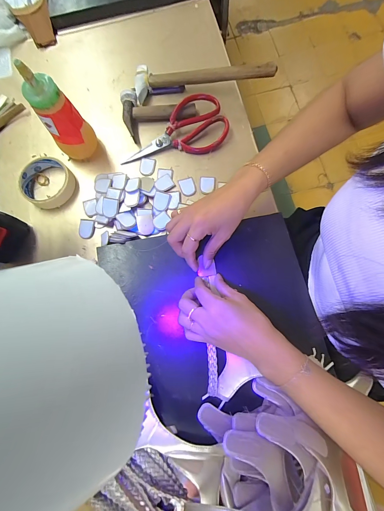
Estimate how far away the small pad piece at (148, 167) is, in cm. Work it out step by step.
Endpoints: (147, 157), (147, 176)
Physical size ≈ 3.3 cm
Size in pixels = 176 - 157 = 19 px
Focal length ≈ 250 px
Distance from the camera = focal length × physical size / size in pixels = 250 × 3.3 / 19 = 43.4 cm
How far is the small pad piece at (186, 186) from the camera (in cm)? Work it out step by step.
Endpoints: (184, 178), (190, 196)
Physical size ≈ 3.3 cm
Size in pixels = √((190 - 184)² + (196 - 178)²) = 19 px
Distance from the camera = focal length × physical size / size in pixels = 250 × 3.3 / 19 = 43.4 cm
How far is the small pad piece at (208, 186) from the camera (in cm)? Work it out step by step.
Endpoints: (206, 177), (206, 194)
Physical size ≈ 3.1 cm
Size in pixels = 194 - 177 = 17 px
Distance from the camera = focal length × physical size / size in pixels = 250 × 3.1 / 17 = 45.6 cm
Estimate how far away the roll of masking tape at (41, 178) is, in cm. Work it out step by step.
Endpoints: (18, 183), (77, 183)
Physical size ≈ 10.2 cm
Size in pixels = 77 - 18 = 59 px
Distance from the camera = focal length × physical size / size in pixels = 250 × 10.2 / 59 = 43.2 cm
